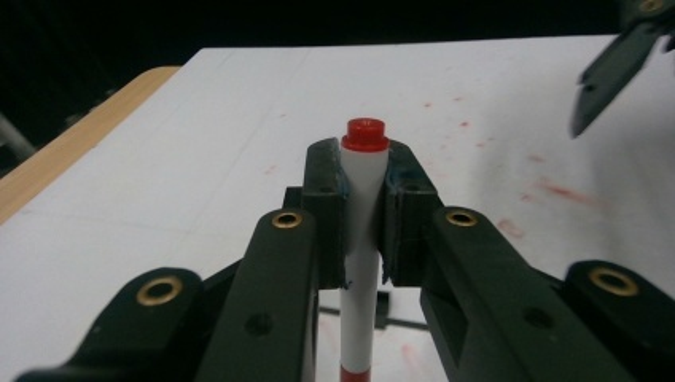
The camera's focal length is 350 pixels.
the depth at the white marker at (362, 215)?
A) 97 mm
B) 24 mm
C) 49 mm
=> A
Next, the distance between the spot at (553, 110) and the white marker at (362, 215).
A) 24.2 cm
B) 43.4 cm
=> A
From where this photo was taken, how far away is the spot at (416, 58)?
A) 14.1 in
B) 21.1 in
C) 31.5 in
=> A
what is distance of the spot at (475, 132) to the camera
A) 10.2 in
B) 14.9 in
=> A
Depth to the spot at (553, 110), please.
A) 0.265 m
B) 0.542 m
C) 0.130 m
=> A
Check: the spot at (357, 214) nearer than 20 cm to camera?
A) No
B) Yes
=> B
